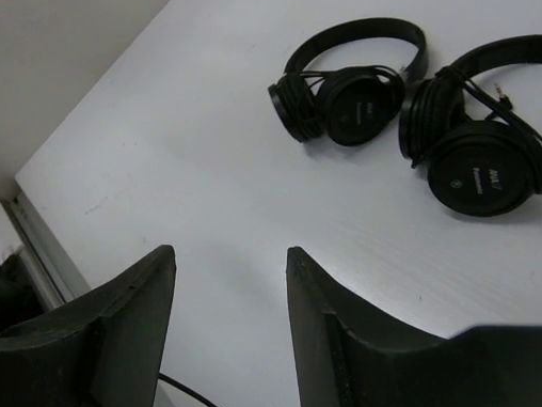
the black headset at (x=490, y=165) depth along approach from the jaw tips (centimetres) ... 12.0
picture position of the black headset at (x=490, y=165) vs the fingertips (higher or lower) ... higher
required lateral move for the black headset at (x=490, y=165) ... right
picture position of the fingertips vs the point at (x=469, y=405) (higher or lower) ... higher
